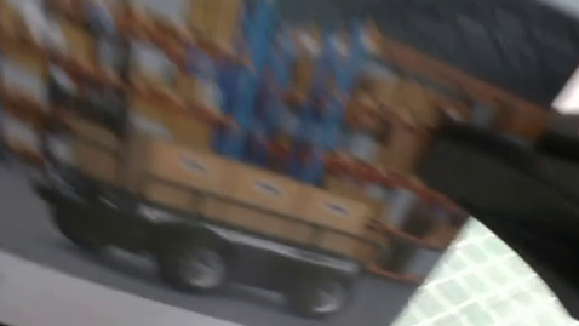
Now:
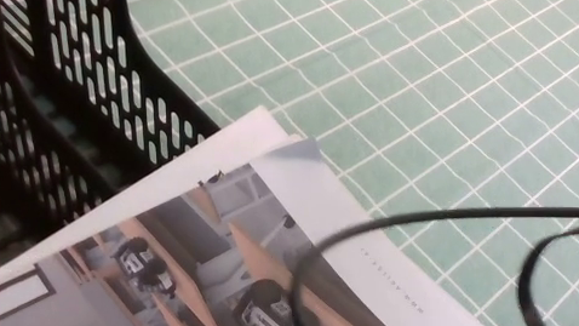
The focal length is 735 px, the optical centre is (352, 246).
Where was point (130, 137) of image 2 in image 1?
out of view
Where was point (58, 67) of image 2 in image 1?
out of view
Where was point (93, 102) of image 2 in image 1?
out of view
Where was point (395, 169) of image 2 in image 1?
out of view
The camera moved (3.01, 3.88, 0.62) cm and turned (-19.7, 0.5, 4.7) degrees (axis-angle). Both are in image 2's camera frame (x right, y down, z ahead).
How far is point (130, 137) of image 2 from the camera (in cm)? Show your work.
Match in image 1: out of view, so can't triangulate
Estimated depth ~ 50.0 cm
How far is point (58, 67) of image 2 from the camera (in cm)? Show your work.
Match in image 1: out of view, so can't triangulate
Estimated depth ~ 51.1 cm
